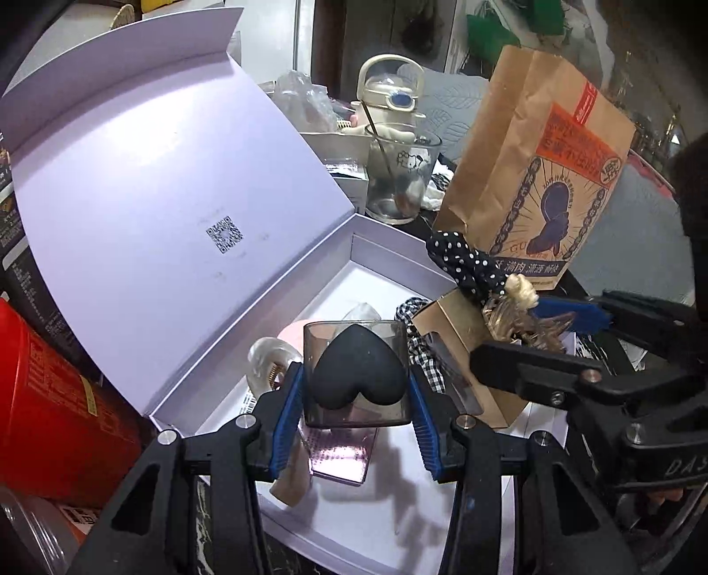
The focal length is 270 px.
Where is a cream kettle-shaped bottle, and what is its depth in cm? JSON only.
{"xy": [390, 93], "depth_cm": 27.5}
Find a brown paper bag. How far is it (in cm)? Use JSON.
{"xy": [544, 168], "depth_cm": 15.3}
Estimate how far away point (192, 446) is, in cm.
6.4
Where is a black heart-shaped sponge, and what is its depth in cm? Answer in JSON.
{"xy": [359, 376], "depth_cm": 9.5}
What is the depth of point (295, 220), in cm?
18.8
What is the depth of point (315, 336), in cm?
10.8
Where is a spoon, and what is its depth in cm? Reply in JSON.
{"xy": [381, 148], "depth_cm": 27.3}
